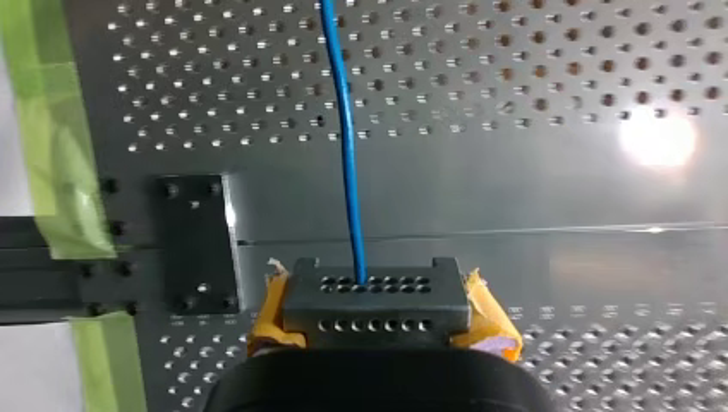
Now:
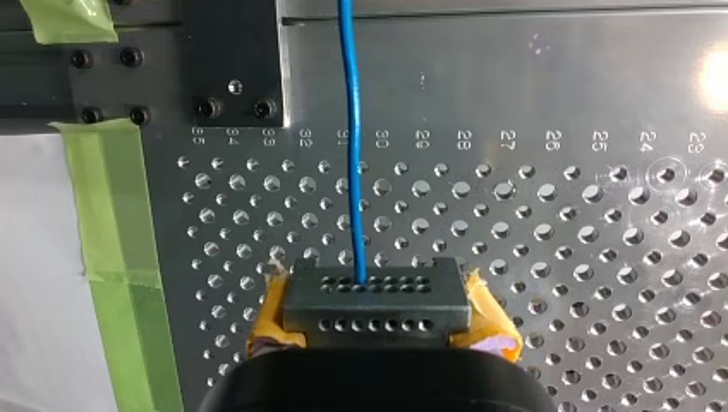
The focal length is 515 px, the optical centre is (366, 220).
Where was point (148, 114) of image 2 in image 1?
[139, 307]
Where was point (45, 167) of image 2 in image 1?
[56, 348]
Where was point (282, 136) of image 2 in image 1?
[239, 318]
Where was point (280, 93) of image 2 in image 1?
[236, 291]
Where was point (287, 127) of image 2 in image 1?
[242, 312]
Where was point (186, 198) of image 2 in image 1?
[167, 365]
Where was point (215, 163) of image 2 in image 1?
[189, 339]
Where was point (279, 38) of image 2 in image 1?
[234, 253]
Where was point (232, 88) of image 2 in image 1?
[201, 289]
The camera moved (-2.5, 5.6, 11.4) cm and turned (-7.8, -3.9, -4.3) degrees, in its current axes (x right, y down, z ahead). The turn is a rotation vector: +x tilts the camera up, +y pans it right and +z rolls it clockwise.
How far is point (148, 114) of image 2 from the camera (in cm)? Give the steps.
Same point in image 1: (139, 307)
Lens distortion: small
Corrected for the turn = (139, 307) rotated by (7.8, 3.9, 4.3) degrees = (179, 220)
Parallax in y = 220 − 114 = 106 px
Pixels from centre = 220 − 220 = 0 px
Depth = (focal length × move down − pixels from centre × move ahead) ÷ parallax = (515 × 5.6 − 0 × 11.4) ÷ 106 = (2884 − 0) ÷ 106 = 2884 ÷ 106 = 27.2 cm
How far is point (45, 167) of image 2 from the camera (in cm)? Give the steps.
Same point in image 1: (56, 348)
Lens distortion: small
Corrected for the turn = (56, 348) rotated by (7.8, 3.9, 4.3) degrees = (102, 252)
Parallax in y = 252 − 167 = 85 px
Pixels from centre = 252 − 220 = 32 px
Depth = (focal length × move down − pixels from centre × move ahead) ÷ parallax = (515 × 5.6 − 32 × 11.4) ÷ 85 = (2884 − 364.8) ÷ 85 = 2519.2 ÷ 85 = 29.6 cm
